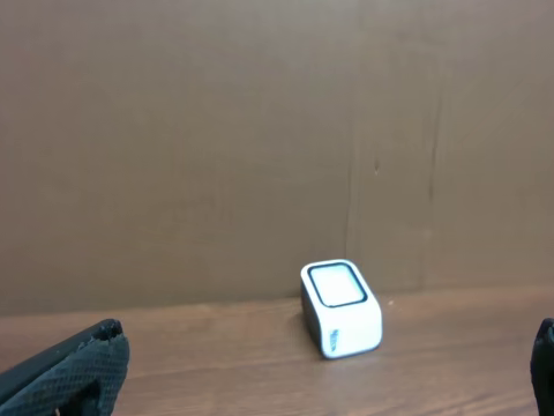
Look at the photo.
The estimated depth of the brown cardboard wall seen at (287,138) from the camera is 59 centimeters.
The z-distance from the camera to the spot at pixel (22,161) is 59 centimeters.
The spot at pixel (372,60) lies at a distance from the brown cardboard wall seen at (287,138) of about 17 centimeters.
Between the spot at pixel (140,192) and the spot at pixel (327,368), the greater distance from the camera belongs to the spot at pixel (140,192).
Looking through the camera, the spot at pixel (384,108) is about 58 centimeters away.
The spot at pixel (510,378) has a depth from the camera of 44 centimeters.
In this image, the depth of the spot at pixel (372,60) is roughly 56 centimeters.
